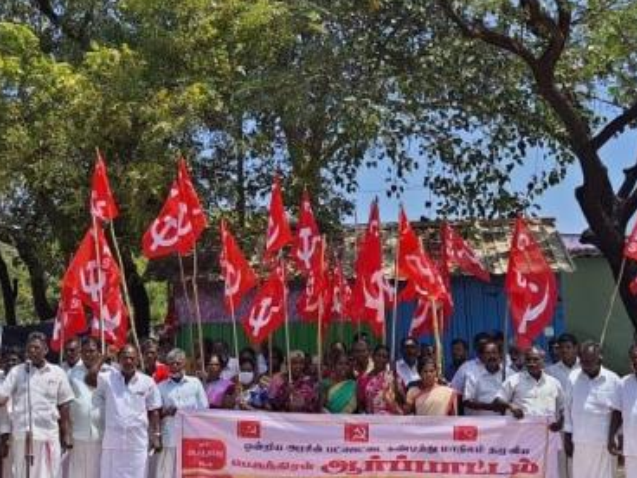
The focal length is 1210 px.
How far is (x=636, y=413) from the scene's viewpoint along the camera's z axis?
8.90 m

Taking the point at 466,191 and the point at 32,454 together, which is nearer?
the point at 32,454

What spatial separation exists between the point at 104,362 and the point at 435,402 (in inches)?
106

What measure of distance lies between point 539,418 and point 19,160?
7363 millimetres

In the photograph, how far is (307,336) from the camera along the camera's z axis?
787 inches

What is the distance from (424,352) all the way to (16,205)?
835 cm

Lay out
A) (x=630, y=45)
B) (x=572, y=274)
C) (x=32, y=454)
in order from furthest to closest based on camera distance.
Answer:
(x=572, y=274)
(x=630, y=45)
(x=32, y=454)

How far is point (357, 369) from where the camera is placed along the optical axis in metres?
10.7

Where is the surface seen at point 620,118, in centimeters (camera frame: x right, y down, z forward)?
(359, -143, 1451)

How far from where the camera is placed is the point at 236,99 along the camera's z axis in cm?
1440

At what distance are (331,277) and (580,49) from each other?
198 inches

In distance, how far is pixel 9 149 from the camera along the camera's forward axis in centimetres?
1408

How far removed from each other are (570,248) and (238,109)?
31.7 ft

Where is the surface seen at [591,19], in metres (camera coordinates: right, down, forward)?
(3.11, -2.50, 13.90)

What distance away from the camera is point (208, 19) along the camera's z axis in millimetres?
15048

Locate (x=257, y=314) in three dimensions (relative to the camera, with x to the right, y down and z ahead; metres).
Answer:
(-0.59, 0.72, 11.68)

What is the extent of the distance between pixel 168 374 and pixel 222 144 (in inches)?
244

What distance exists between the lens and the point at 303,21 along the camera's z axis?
13.6m

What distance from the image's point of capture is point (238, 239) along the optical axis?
15.4 meters

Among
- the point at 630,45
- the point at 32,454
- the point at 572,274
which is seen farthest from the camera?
the point at 572,274

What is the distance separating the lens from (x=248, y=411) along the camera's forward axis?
9499 mm

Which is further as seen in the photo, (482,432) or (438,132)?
(438,132)

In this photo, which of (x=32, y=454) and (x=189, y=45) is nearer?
(x=32, y=454)
